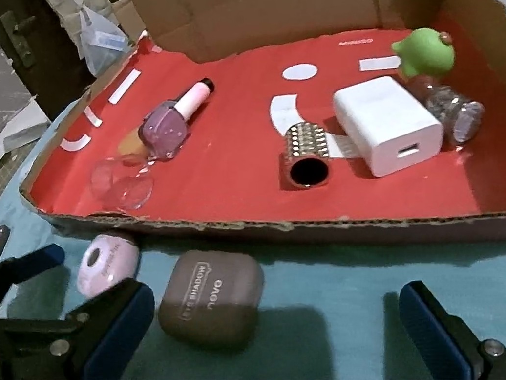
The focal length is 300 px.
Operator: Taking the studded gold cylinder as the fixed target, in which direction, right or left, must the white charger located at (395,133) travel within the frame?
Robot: left
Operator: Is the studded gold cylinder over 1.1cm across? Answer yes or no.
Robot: yes
